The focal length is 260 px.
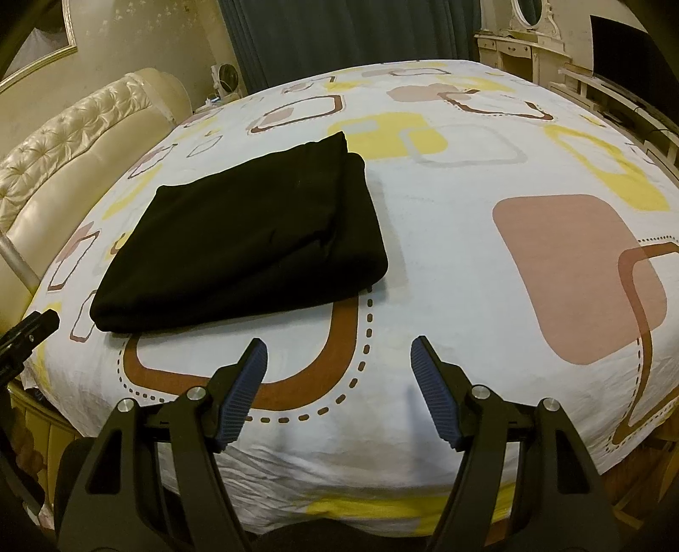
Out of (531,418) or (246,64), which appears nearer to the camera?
(531,418)

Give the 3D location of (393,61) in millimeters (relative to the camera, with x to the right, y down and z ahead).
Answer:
(543, -2173, 1960)

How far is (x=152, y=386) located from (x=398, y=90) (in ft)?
2.501

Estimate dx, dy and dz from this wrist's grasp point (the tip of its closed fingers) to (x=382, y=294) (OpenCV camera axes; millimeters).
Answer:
(28, -23, 47)

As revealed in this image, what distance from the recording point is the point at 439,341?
145mm

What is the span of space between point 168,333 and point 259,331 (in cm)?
9.8

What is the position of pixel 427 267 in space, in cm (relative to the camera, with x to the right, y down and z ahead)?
(6.4, -0.5, 18.2)

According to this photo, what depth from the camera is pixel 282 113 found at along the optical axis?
1.963ft

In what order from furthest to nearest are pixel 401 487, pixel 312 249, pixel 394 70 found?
pixel 394 70 > pixel 312 249 > pixel 401 487

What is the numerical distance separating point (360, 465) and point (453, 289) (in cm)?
12.5

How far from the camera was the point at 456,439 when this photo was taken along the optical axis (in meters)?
0.061

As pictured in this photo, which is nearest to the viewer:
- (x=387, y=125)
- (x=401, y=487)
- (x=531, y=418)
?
(x=531, y=418)

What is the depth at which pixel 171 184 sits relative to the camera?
1.530 ft

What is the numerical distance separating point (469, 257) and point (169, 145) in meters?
1.181

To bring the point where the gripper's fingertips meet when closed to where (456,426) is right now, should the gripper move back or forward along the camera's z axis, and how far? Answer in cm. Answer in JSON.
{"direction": "back", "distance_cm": 6.6}

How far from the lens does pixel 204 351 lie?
17.5 centimetres

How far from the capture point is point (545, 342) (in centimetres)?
12.2

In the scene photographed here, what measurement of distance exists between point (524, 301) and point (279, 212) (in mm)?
187

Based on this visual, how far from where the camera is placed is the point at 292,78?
2.135 m

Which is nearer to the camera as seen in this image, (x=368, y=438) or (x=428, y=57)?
(x=368, y=438)

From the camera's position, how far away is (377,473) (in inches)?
4.18

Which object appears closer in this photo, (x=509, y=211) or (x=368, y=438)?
(x=368, y=438)

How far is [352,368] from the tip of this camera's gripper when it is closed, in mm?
27

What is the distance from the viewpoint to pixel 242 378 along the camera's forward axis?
0.280 feet

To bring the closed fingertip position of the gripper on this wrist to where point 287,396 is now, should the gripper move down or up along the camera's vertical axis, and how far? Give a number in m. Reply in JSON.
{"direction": "down", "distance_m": 0.037}

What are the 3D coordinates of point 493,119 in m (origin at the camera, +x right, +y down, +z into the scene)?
(0.271, -0.274, 0.340)

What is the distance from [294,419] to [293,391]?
0.018m
